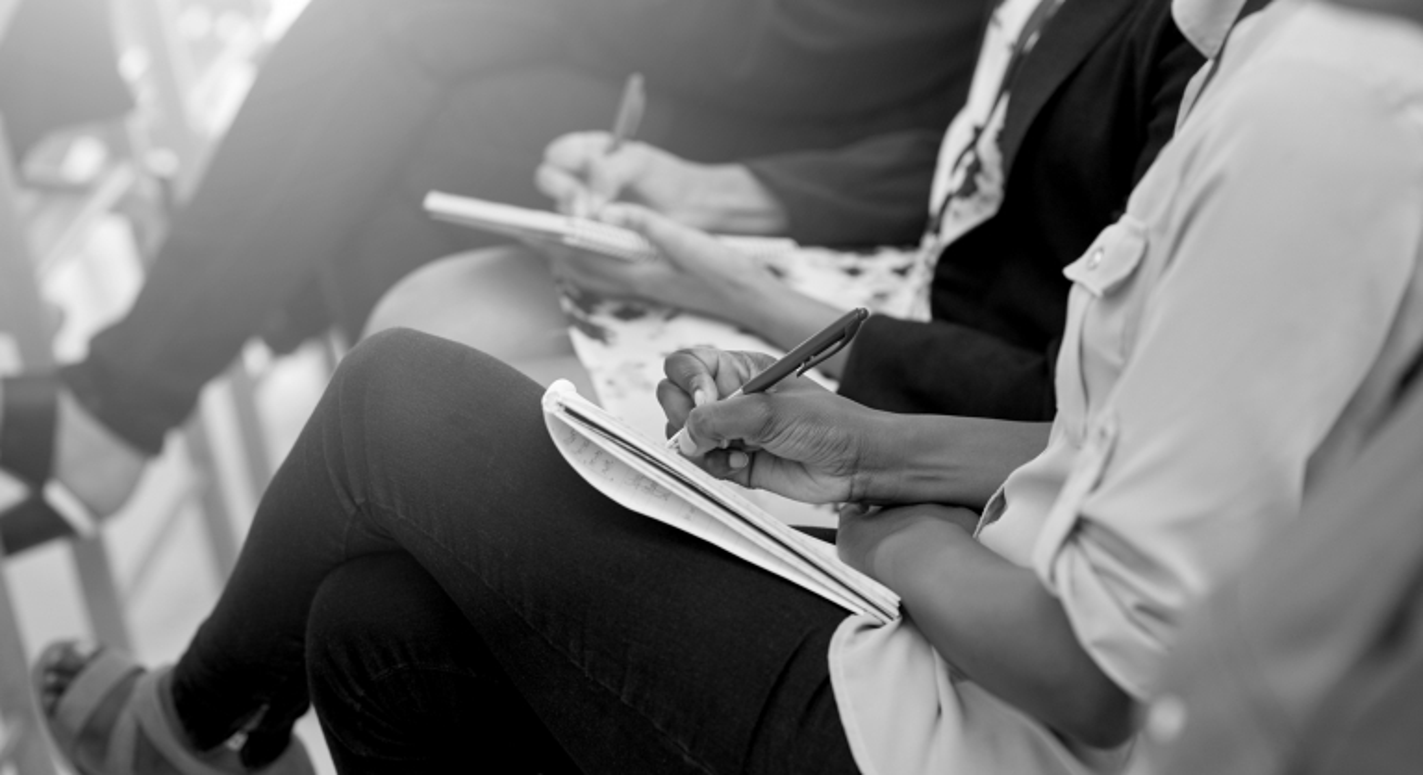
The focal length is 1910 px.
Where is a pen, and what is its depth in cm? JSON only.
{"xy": [797, 360], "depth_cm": 85.9}
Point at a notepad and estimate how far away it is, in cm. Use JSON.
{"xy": [566, 228], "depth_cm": 110.3}
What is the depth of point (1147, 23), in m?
0.978
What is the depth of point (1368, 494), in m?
0.597
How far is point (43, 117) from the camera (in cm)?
146.2
